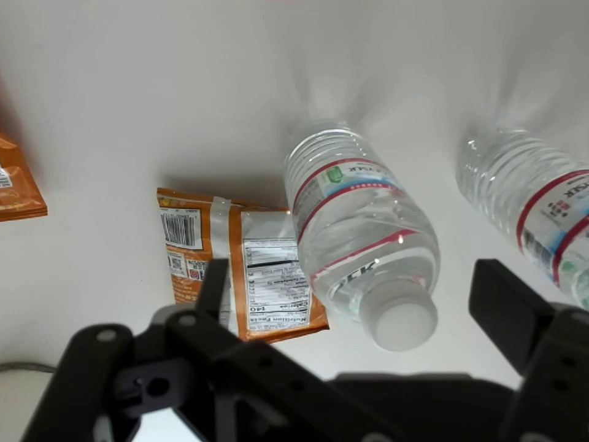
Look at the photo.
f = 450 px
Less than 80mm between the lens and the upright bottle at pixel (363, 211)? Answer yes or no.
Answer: no
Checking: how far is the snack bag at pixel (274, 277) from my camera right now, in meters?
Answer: 0.353m
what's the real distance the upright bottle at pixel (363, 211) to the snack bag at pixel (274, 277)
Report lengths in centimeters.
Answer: 16.3cm
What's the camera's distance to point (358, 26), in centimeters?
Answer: 30.7cm
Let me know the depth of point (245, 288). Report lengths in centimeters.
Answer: 35.2cm
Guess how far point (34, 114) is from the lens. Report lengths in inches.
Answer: 12.2in
